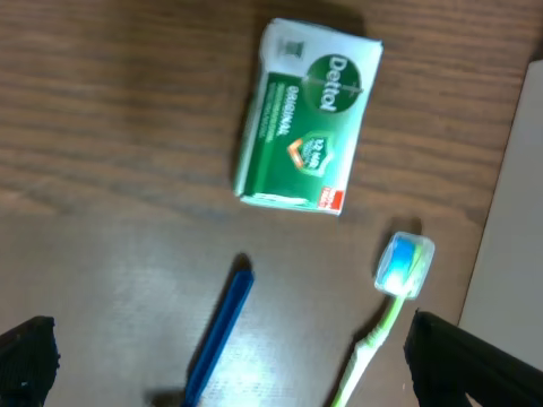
jaw alignment to the green-white Dettol soap pack at <318, 61>: right: 4.4 centimetres, up: 5.7 centimetres
